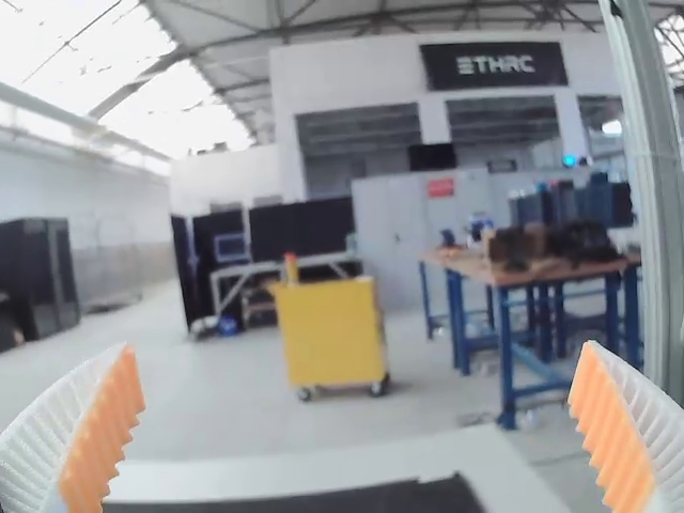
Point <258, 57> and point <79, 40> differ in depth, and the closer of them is point <79, 40>.
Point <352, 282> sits 3.89 metres from the camera.
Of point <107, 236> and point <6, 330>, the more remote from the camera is point <107, 236>.
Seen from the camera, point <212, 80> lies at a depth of 7.80 metres.
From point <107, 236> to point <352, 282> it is 4.55 metres.
